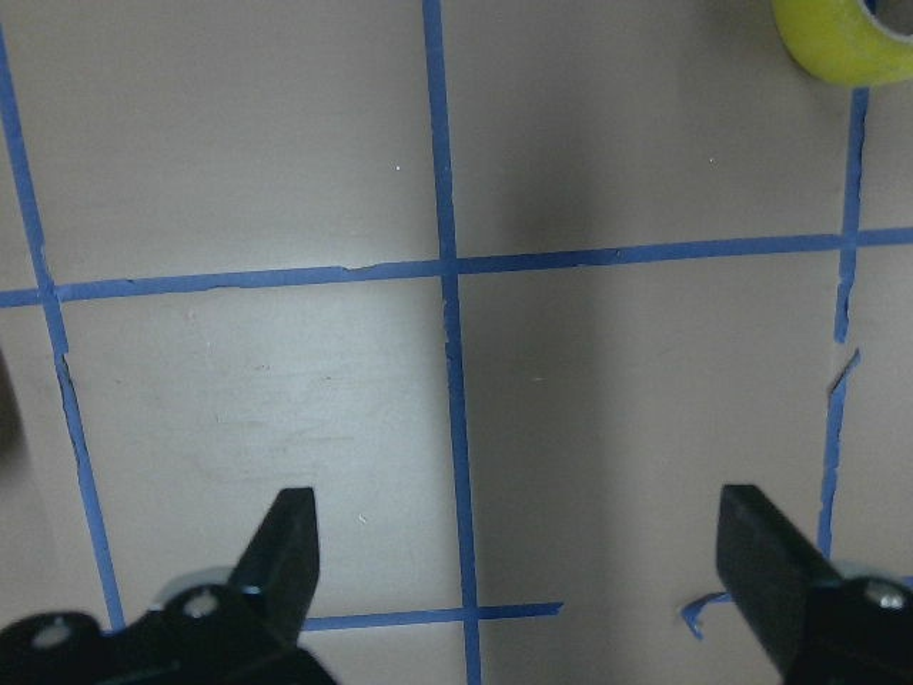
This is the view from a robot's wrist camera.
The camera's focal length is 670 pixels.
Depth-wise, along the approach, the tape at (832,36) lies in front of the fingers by 21 cm.
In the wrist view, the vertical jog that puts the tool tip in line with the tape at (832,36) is 15 cm up.
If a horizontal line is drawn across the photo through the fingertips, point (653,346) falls above it.
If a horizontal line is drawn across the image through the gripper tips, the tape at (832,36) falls above it.
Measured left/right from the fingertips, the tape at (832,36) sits 17 cm right.
